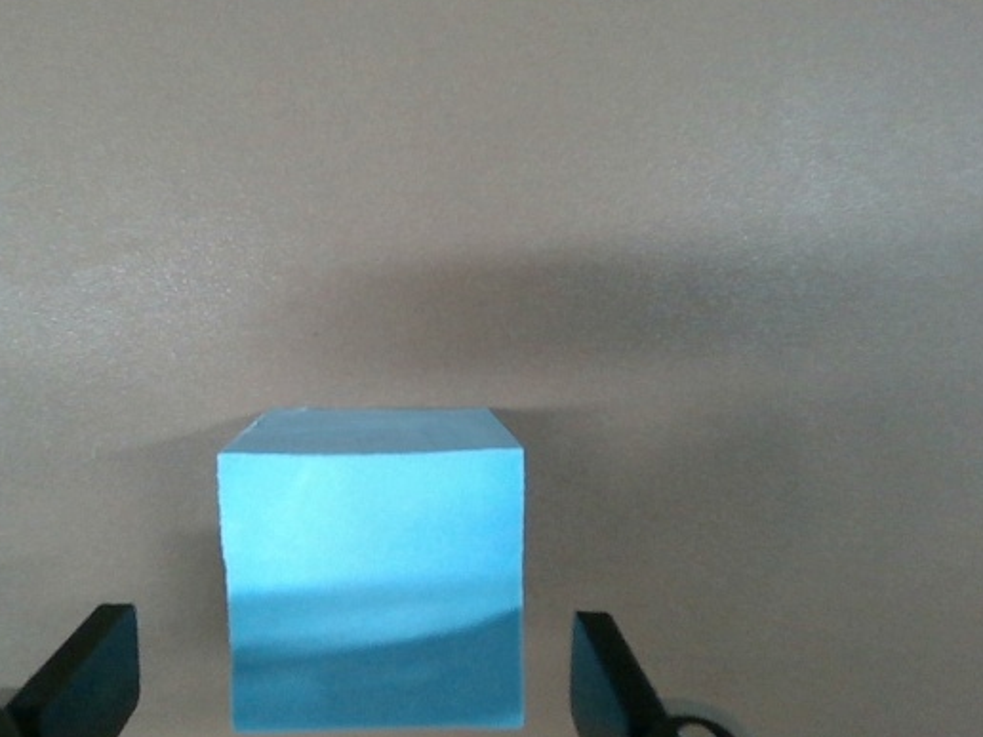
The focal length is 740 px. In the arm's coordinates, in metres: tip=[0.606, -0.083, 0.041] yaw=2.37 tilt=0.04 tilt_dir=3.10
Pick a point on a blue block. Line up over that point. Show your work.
Blue block: at (372, 568)
Where the gripper would land: (355, 654)
Gap right in the picture ≈ 0.005 m
Gap up in the picture ≈ 0.024 m
Picture right, in the arm's axes = (cos(yaw), sin(yaw)) = (cos(2.37), sin(2.37)) = (-0.717, 0.697)
Picture up, in the arm's axes = (-sin(yaw), cos(yaw)) = (-0.697, -0.717)
Move = gap right × picture right + gap up × picture up = 0.005 × (-0.717, 0.697) + 0.024 × (-0.697, -0.717) = (-0.020, -0.014) m
Goal = tip + move = (0.606, -0.083) + (-0.020, -0.014) = (0.586, -0.097) m
Distance to move = √((-0.020)² + (-0.014)²) = 0.024 m
Lined up already (within 0.02 m)? 0.024 ≥ 0.02, so no
